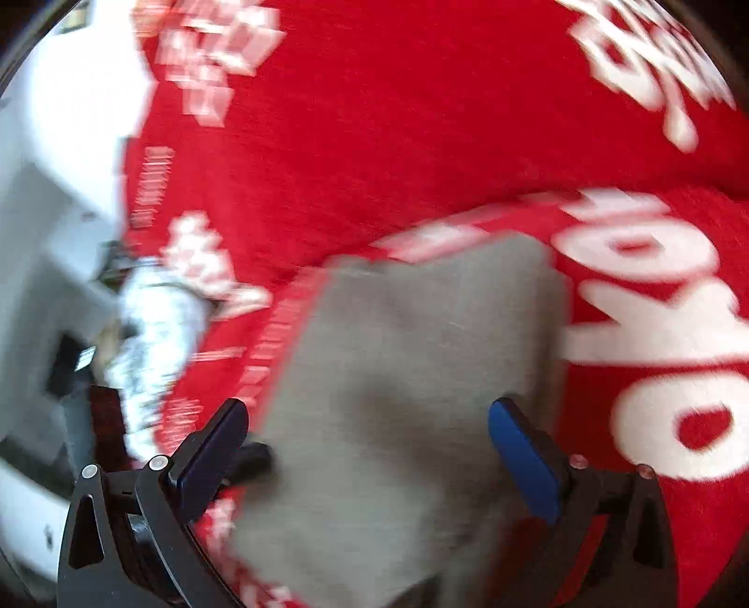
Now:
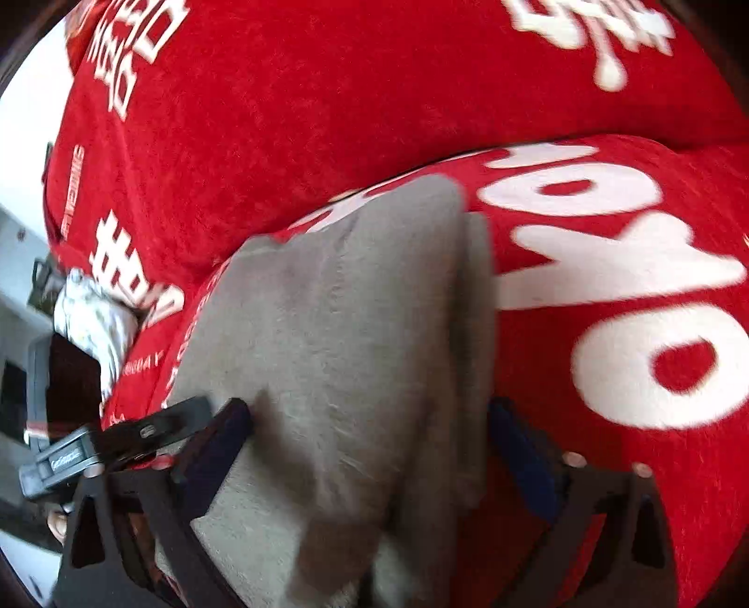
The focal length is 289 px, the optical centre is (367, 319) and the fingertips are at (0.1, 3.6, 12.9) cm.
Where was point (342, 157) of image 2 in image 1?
[436, 190]
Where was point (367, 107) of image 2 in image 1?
[462, 147]
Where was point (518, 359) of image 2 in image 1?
[571, 405]
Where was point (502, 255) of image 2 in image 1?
[570, 307]
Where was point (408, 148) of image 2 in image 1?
[498, 189]
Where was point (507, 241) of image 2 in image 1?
[577, 294]
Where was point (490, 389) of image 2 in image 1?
[546, 428]
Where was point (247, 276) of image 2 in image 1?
[349, 296]
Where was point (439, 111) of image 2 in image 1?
[527, 157]
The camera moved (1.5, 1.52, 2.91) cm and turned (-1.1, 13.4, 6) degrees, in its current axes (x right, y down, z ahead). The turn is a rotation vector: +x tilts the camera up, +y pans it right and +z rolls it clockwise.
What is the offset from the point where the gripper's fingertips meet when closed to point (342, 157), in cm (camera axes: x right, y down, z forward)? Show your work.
In image 1: (436, 190)
Lens distortion: too large to triangulate
Depth by eye ≈ 23.4 cm
Right of the camera ≈ -2.3 cm
Down from the camera ≈ -14.8 cm
From the fingertips = (right, down, depth) - fingertips = (-2.3, -14.8, 23.4) - (0.1, 3.6, 12.9) = (-2.4, -18.4, 10.5) cm
If I closed now, would that point be between the fingertips? no
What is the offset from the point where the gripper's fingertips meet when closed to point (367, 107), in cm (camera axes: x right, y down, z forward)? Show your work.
In image 1: (462, 147)
Lens distortion: too large to triangulate
Depth by eye ≈ 18.3 cm
Right of the camera ≈ 0.0 cm
Down from the camera ≈ -16.7 cm
From the fingertips = (right, down, depth) - fingertips = (0.0, -16.7, 18.3) - (0.1, 3.6, 12.9) = (-0.1, -20.3, 5.4) cm
If I closed now, would that point be between the fingertips? no
